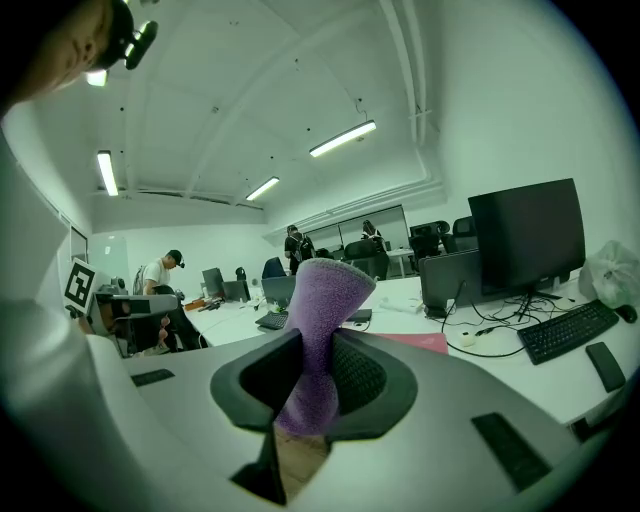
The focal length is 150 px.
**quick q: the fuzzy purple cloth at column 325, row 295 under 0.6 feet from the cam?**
yes

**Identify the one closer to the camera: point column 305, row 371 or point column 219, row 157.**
point column 305, row 371

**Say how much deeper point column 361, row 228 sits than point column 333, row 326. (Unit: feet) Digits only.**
12.5

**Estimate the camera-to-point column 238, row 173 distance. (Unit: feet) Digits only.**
10.6

